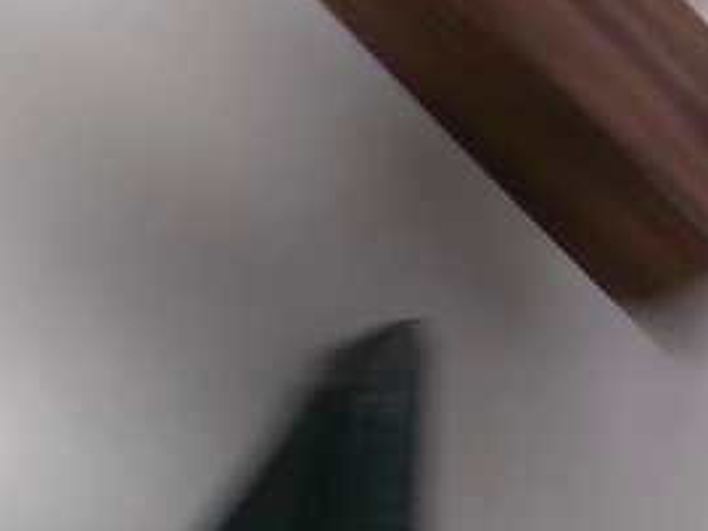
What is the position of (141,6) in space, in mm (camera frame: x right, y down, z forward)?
(-23, -29, 119)

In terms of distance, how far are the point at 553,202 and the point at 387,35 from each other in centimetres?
2.7

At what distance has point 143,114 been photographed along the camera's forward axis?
0.376ft

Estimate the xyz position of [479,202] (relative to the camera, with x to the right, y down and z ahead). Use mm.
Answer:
(15, -7, 122)

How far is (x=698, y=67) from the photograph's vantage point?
0.360 feet

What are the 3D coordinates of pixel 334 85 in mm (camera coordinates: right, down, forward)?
(-2, -21, 123)

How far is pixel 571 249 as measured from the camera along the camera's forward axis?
0.120m

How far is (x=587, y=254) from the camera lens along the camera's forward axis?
4.69 inches

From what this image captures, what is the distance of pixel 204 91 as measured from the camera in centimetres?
11.7

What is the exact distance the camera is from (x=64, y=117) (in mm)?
112

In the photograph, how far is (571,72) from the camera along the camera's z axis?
11.0 centimetres

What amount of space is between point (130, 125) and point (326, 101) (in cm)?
2.2

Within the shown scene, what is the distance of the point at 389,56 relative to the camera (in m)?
0.124

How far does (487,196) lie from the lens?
0.403ft
